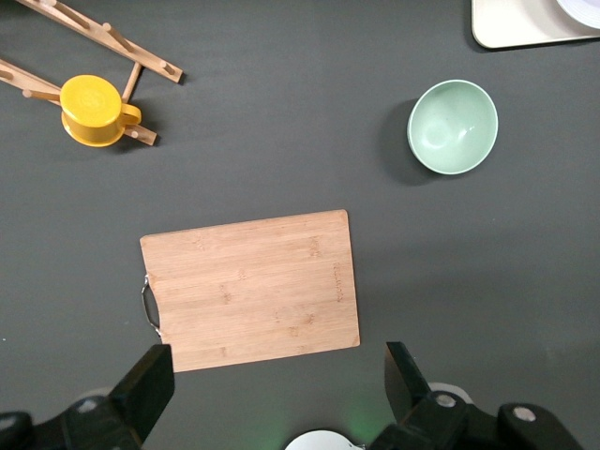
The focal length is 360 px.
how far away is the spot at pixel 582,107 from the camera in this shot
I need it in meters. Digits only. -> 0.585
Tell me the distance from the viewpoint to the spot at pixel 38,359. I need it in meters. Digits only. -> 0.609
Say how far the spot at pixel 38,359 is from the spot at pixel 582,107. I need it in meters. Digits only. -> 0.993
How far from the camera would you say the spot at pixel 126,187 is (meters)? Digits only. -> 0.565
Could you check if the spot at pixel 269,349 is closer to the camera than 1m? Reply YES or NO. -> YES
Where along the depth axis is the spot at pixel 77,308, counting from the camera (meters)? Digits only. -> 0.596
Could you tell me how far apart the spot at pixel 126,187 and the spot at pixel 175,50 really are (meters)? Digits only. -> 0.220
